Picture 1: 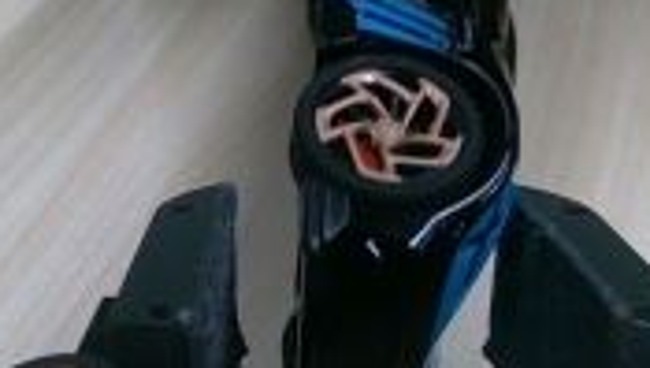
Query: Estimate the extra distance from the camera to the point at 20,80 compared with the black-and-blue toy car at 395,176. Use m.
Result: 0.102 metres.
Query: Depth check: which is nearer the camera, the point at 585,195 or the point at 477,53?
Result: The point at 477,53.
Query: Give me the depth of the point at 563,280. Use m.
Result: 0.084 metres.
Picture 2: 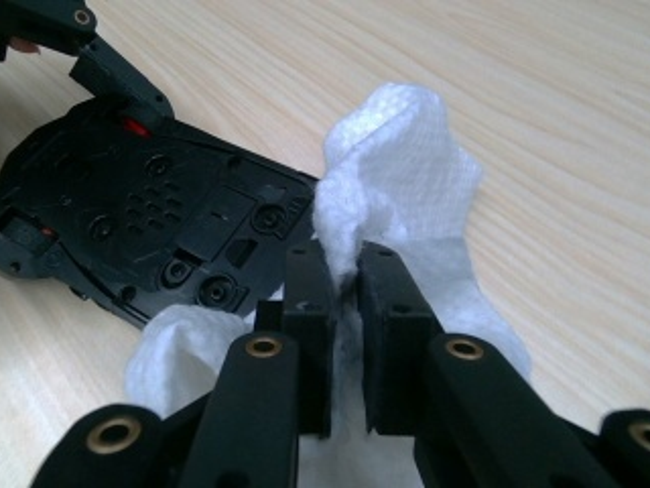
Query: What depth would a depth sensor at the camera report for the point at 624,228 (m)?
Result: 0.184 metres.
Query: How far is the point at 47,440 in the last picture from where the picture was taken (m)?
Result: 0.126 metres.
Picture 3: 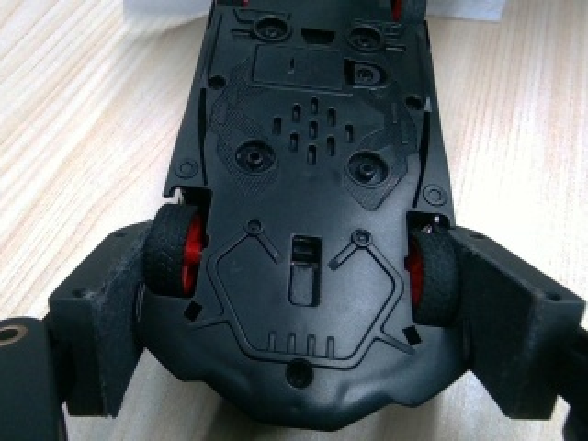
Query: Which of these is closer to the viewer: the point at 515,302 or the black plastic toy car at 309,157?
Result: The point at 515,302.
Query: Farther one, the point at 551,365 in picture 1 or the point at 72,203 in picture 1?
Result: The point at 72,203 in picture 1.
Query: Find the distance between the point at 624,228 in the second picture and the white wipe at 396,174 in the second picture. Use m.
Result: 0.113 metres.
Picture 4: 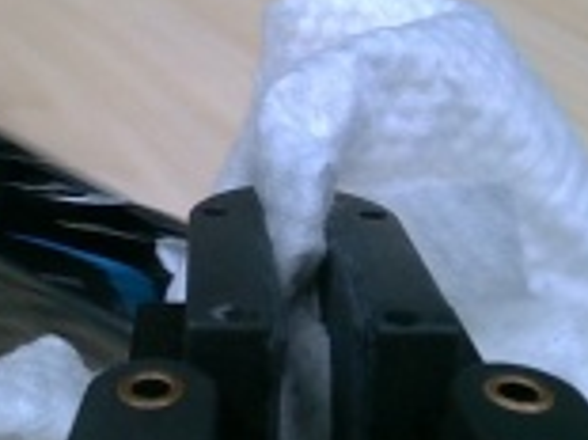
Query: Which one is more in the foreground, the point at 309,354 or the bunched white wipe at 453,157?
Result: The point at 309,354.
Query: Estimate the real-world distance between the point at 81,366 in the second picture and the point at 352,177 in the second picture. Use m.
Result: 0.107 metres.
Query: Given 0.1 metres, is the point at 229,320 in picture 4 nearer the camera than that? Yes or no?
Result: Yes.
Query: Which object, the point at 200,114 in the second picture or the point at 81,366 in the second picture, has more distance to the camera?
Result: The point at 200,114 in the second picture.
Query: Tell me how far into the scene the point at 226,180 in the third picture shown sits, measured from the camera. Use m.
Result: 0.085 metres.
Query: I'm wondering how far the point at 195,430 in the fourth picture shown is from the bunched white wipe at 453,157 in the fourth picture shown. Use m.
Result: 0.074 metres.
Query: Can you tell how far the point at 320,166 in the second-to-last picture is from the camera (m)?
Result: 0.088 metres.
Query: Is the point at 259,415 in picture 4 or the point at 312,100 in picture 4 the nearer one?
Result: The point at 259,415 in picture 4.
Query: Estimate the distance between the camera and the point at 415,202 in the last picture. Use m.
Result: 0.126 metres.
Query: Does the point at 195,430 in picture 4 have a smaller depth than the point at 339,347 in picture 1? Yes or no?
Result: Yes.
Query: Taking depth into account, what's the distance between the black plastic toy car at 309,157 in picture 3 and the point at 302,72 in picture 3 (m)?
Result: 0.023 metres.
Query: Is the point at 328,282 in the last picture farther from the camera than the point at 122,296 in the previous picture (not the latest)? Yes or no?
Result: Yes.
